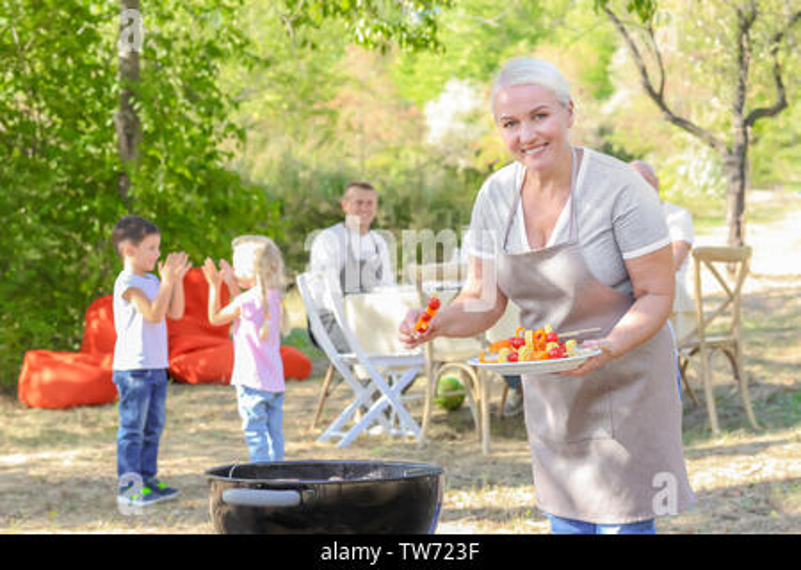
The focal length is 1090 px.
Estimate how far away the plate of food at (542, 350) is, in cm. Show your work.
Opposite edges: (467, 361), (600, 352)
Real size ~ 30.2 cm
Size in pixels = sqrt((600 - 467)**2 + (361 - 352)**2) = 133 px
Distance = focal length * real size / size in pixels = 1090 * 30.2 / 133 = 247.5 cm
